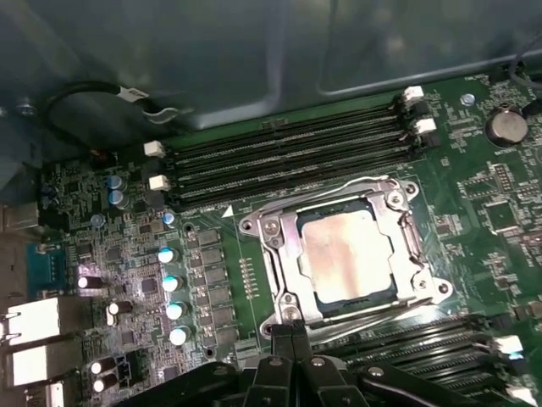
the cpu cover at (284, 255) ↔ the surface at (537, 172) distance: 15.4 cm
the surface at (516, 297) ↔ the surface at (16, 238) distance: 25.9 cm
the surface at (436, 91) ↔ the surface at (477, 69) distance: 2.8 cm
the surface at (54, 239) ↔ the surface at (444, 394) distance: 19.4 cm
